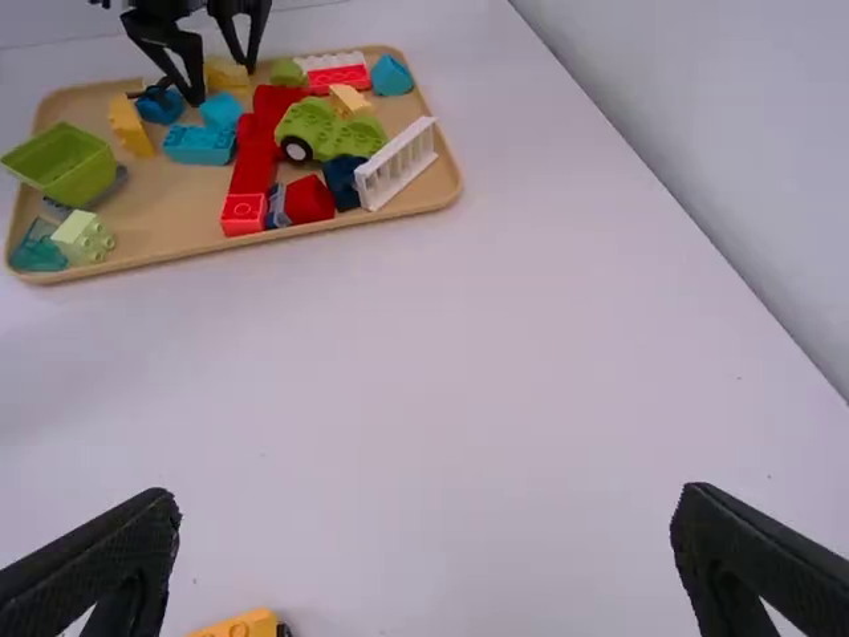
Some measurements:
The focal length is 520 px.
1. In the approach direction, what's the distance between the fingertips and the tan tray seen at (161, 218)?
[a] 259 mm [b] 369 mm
[b] 369 mm
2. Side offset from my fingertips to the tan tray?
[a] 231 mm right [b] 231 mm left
[b] 231 mm left
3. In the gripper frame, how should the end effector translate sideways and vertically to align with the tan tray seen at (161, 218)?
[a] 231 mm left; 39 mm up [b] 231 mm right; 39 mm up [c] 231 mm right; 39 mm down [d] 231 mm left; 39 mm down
[d] 231 mm left; 39 mm down
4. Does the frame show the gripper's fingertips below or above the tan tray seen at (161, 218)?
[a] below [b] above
[a] below
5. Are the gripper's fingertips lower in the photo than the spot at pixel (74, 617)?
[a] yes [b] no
[b] no
